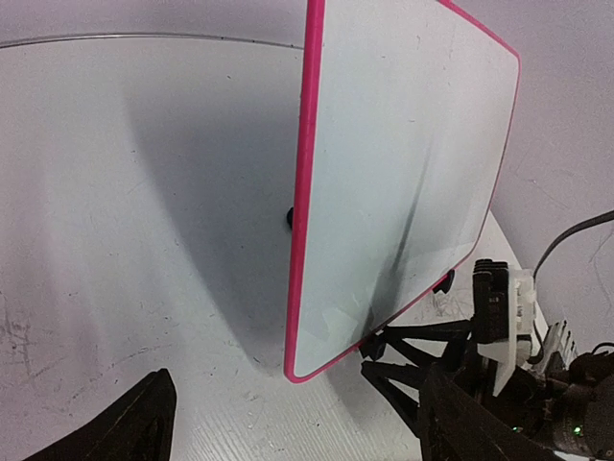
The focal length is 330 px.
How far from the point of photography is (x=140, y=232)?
0.26m

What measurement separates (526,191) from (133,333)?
0.70m

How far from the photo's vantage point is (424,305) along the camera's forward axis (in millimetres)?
377

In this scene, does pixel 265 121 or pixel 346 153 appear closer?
pixel 346 153

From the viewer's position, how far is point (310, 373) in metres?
0.24

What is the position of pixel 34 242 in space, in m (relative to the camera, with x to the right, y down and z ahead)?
(-0.216, 0.015, 0.207)

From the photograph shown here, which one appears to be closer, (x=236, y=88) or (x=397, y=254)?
(x=397, y=254)

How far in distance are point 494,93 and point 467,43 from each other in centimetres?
9.2

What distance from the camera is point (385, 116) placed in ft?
0.56

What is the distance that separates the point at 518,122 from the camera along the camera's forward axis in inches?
21.57

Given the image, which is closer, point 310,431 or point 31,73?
point 310,431

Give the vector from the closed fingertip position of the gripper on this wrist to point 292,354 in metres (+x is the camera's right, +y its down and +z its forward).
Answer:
(-0.005, 0.037, 0.118)

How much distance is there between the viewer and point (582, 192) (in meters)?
0.47

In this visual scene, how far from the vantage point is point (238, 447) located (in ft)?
0.69

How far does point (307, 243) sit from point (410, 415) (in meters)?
0.17

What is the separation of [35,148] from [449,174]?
15.10 inches

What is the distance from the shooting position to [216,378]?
231 mm

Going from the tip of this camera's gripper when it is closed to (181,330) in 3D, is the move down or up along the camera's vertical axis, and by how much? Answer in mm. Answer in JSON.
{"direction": "down", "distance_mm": 32}

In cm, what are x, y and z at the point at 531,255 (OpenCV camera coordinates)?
(49.1, 6.6, 56.6)

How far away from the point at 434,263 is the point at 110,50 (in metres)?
0.47

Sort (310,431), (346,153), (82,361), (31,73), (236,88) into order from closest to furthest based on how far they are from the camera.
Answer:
1. (346,153)
2. (82,361)
3. (310,431)
4. (31,73)
5. (236,88)

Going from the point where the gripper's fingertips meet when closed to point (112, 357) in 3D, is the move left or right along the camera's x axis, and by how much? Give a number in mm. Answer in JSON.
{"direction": "left", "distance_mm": 138}

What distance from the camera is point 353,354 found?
29.8 centimetres

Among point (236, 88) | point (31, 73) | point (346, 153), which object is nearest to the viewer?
point (346, 153)

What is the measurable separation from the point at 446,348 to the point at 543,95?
56.8 centimetres

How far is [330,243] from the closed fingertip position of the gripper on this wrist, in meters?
0.10

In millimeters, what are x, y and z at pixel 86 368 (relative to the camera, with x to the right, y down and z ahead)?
(-154, 104, 188)
